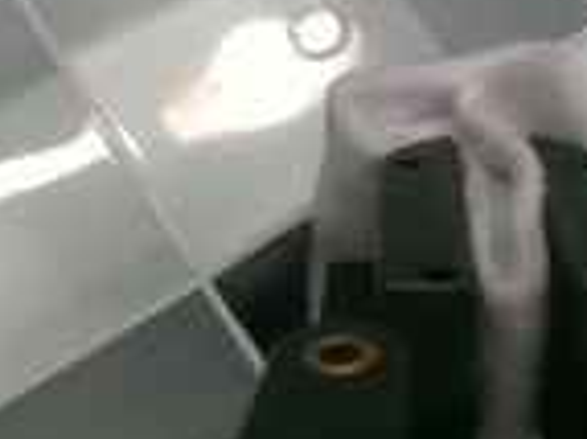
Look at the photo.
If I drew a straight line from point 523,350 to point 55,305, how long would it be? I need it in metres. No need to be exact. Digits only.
0.19
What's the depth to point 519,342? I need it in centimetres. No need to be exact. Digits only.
9
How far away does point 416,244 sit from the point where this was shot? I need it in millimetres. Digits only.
86
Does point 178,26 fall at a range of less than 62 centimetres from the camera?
Yes.
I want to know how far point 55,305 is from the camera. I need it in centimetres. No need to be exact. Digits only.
25
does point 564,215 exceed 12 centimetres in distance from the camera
No.
